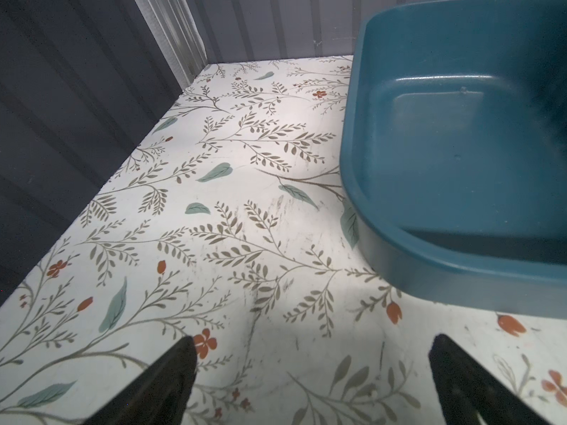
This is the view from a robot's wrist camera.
how far sideways is the dark blue tray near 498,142 from the tool tip
(in cm) No need to be exact.
right: 15 cm

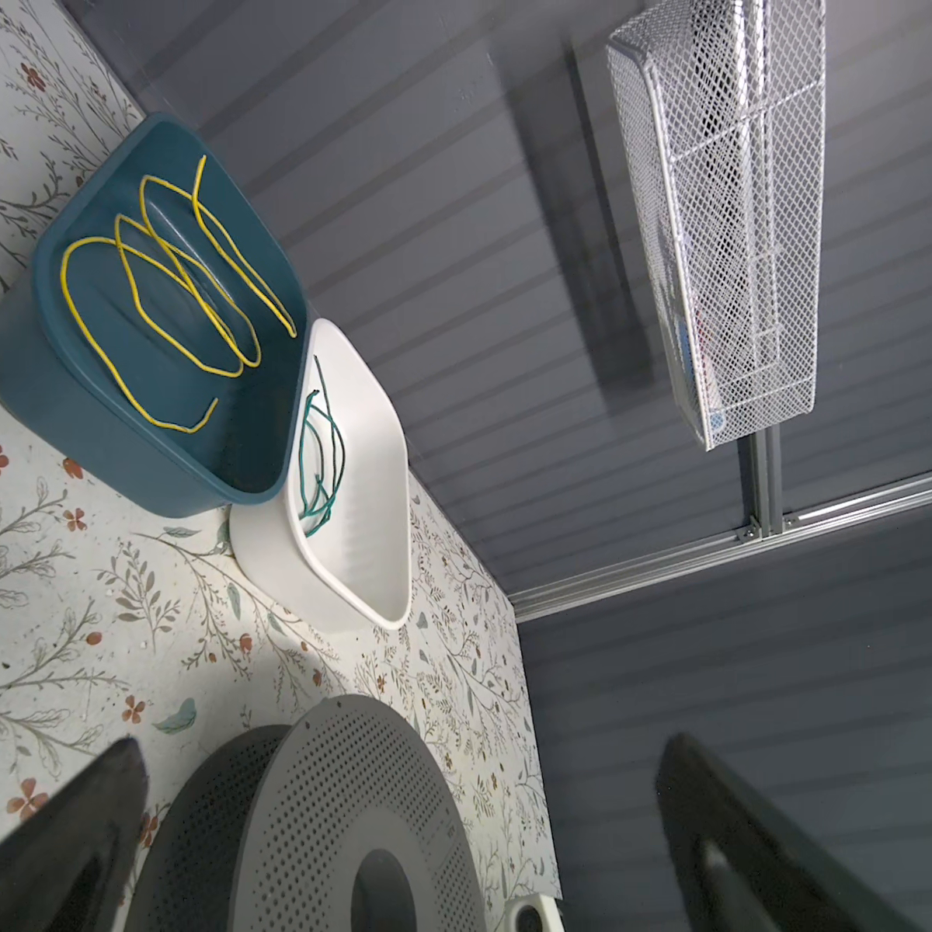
how far sideways is the white bin near 367,538 from the tool tip
(in cm) No need to be exact.
left: 3 cm

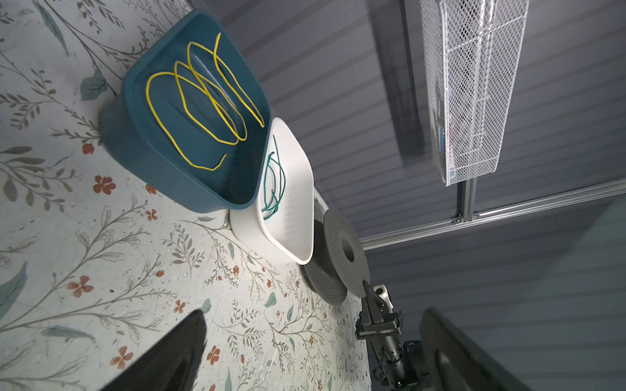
how far sideways is the basket near 472,30 from the tool tip
(in cm) No need to be exact.
right: 23 cm

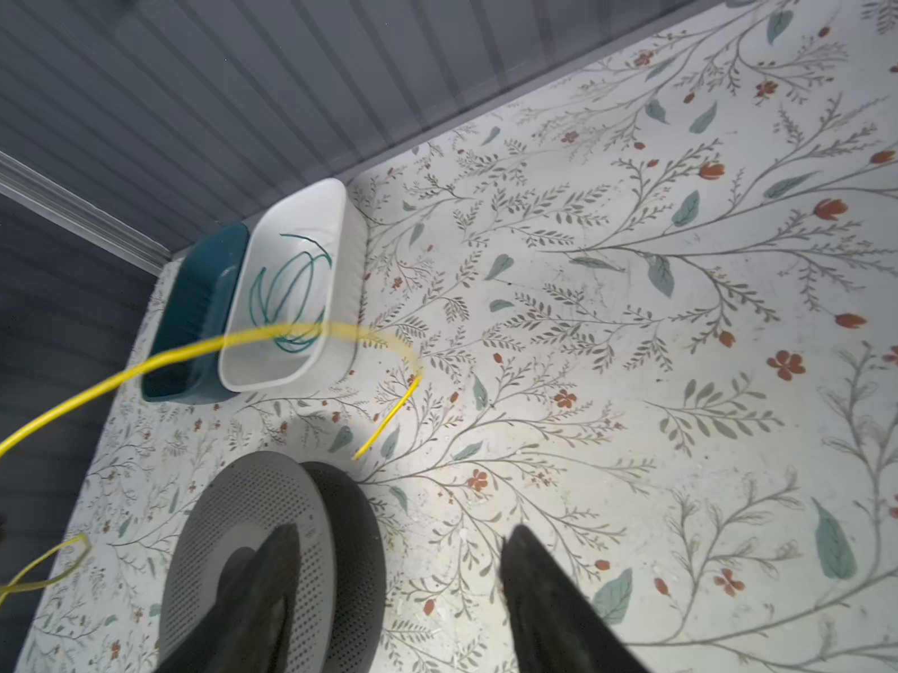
how far sideways is the grey perforated spool near 262,495 from the tool tip
(in cm) No need to be exact.
left: 12 cm

